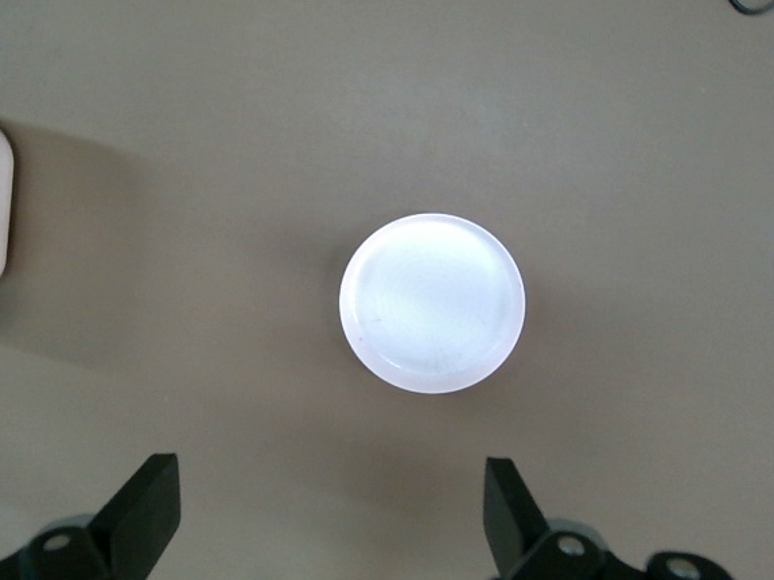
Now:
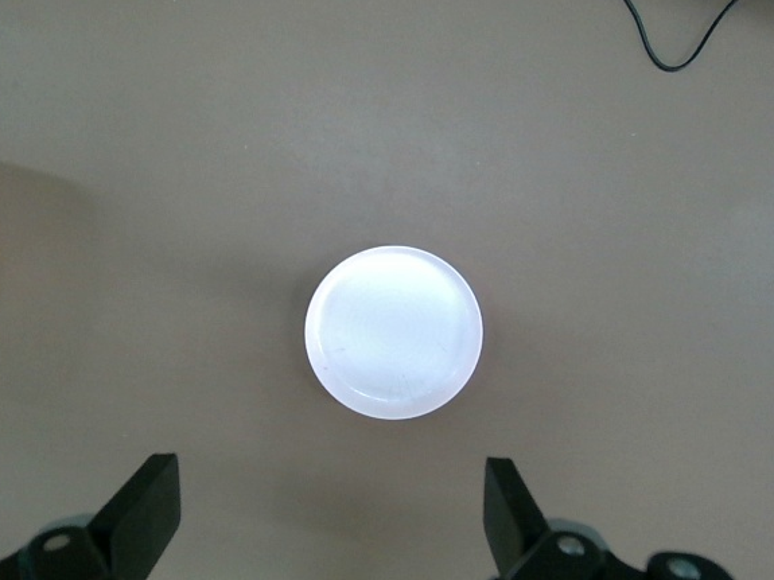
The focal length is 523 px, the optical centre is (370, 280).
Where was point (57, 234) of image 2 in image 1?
[99, 201]
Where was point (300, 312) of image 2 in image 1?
[336, 281]
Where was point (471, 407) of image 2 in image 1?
[512, 383]
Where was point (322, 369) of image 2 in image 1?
[357, 340]
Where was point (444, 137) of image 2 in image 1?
[489, 97]
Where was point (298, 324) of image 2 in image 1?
[333, 294]
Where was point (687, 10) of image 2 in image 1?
out of view
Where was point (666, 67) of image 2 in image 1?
[748, 11]
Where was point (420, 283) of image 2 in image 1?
[460, 253]
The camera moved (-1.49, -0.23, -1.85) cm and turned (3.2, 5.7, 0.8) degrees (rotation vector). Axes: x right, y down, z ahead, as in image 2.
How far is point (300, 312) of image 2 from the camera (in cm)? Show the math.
Match in image 1: (336, 281)
Lens distortion: small
With the camera's turn undone = (336, 281) rotated by (-3.2, -5.7, -0.8) degrees = (283, 311)
Disparity in x = 283 - 300 = -17 px
Pixels from centre = 283 - 370 = -87 px
Depth = (focal length * move right - pixels from centre * move ahead) / disparity = (523 * (-1.49) - (-87) * (-1.85)) / (-17) = (-779.27 - 160.95) / (-17) = -940.22 / (-17) = 55.3 cm
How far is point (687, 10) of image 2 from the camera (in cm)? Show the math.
Match in image 1: out of view, so can't triangulate
Depth by eye: about 51.2 cm
